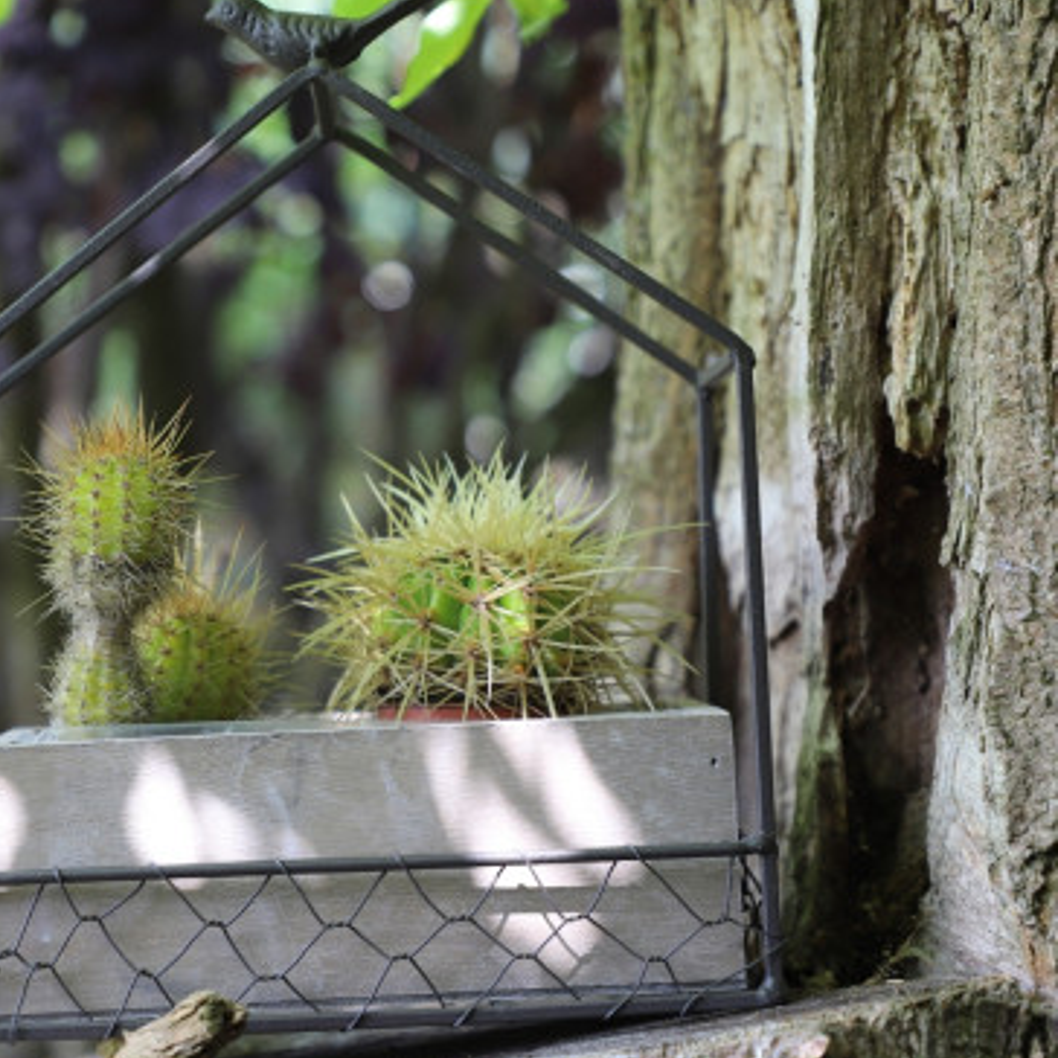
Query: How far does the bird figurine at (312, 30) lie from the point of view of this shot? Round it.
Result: 0.70 m
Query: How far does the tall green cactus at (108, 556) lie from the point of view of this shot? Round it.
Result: 0.72 m
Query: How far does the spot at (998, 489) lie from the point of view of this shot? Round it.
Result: 0.72 m
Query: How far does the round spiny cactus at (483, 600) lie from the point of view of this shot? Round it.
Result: 0.70 m
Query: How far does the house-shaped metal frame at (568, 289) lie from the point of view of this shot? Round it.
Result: 0.76 m
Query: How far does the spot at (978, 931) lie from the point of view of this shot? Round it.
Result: 0.72 m
